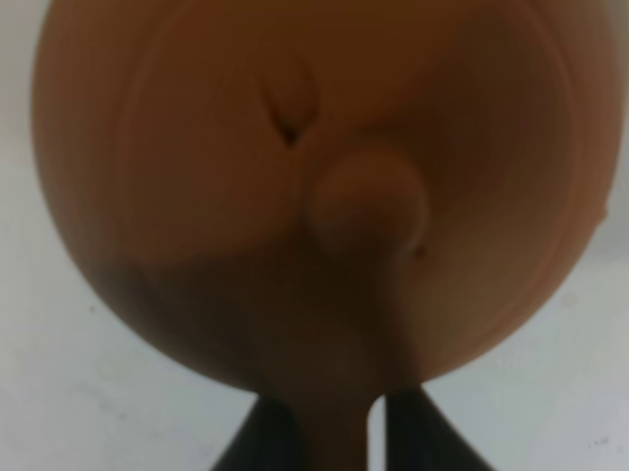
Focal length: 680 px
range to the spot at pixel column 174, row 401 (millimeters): 173
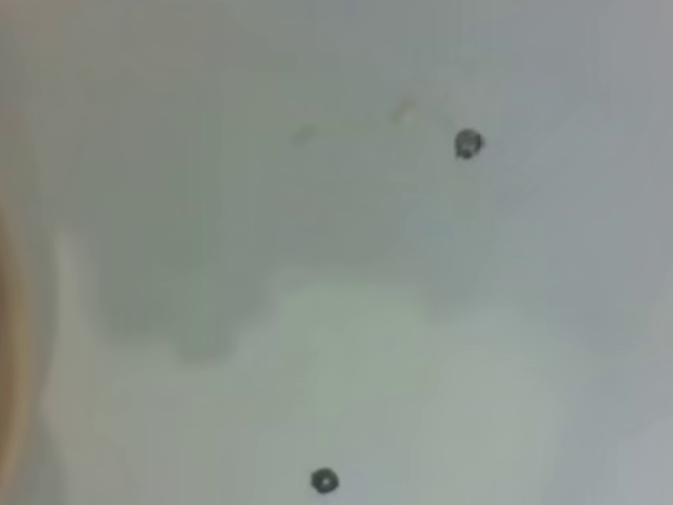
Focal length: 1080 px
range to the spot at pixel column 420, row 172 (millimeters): 168
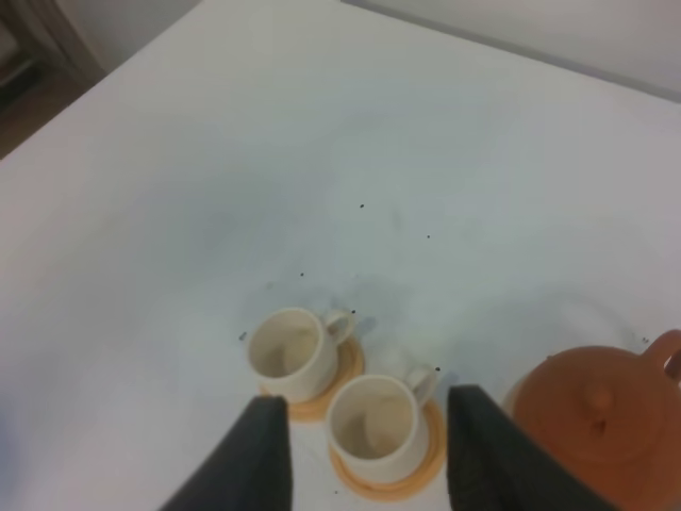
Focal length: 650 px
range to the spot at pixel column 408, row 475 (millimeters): 394
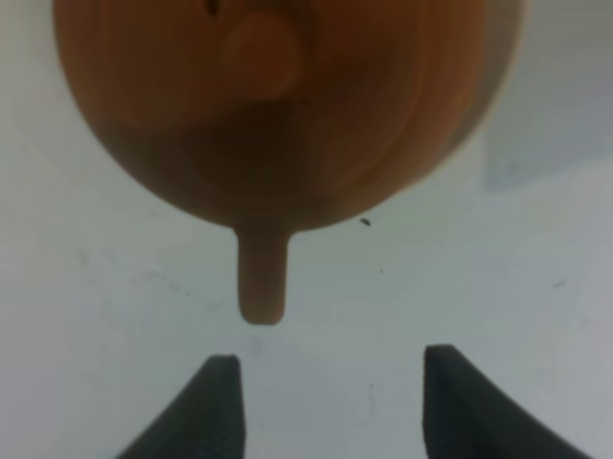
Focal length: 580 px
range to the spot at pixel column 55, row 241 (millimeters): 195
